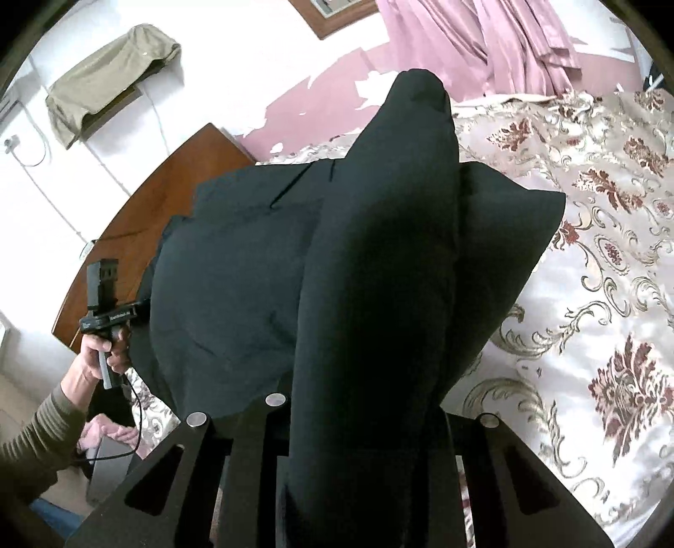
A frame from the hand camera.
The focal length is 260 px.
Operator: Tell me the distance from the viewpoint to the point at (196, 82). Use inches. No need to be exact. Answer in JSON.
Robot: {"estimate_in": 39}
Operator: Could you check which is nearer to the camera, the point at (224, 436) or the point at (268, 75)? Answer in JSON.
Robot: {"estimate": "point at (224, 436)"}
Operator: What's the difference between how far the point at (218, 138) is and how far the point at (453, 406) is from the camera, in inches? No need to be exact. Answer in JSON.
Robot: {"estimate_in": 40}
Operator: What depth would a depth sensor at the camera report for the point at (551, 251), in inches? No need to be exact. Answer in JSON.
Robot: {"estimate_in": 9}
